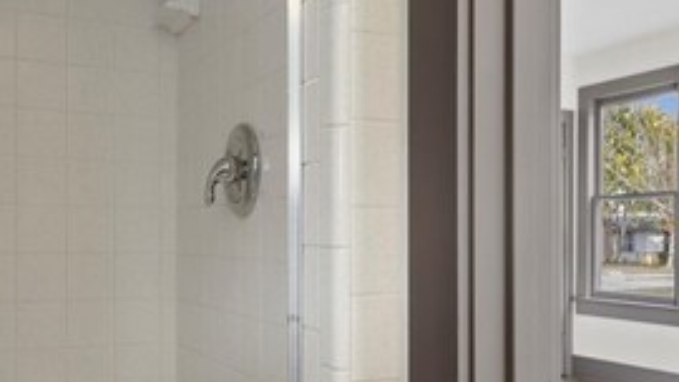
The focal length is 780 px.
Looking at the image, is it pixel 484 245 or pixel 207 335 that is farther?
pixel 207 335

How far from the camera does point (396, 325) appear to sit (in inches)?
40.5

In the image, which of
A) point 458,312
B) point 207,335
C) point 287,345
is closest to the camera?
point 458,312

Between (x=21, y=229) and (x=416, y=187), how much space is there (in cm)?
126

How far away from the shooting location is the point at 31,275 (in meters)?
1.91

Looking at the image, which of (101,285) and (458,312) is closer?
(458,312)

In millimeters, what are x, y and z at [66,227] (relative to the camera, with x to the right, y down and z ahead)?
(-694, 95, 1953)

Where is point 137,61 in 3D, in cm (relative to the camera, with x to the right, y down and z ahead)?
(-53, -34, 205)

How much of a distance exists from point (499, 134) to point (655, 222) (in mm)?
4695

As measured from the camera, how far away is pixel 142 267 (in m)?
2.02

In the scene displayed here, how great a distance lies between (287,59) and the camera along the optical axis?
1248 mm

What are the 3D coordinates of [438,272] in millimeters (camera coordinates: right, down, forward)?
(124, 104, 970)

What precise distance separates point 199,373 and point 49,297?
17.2 inches

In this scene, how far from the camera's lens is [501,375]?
946mm

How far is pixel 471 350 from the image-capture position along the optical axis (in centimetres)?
94

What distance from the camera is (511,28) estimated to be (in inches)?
38.2

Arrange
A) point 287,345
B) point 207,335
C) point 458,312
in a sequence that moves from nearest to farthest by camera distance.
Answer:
point 458,312 → point 287,345 → point 207,335

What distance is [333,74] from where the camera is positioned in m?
1.05

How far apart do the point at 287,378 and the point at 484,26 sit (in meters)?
0.61

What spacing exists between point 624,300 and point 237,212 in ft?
14.5

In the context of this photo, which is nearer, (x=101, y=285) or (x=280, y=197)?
(x=280, y=197)

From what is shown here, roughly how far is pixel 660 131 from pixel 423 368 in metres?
4.74

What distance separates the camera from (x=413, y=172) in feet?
3.37
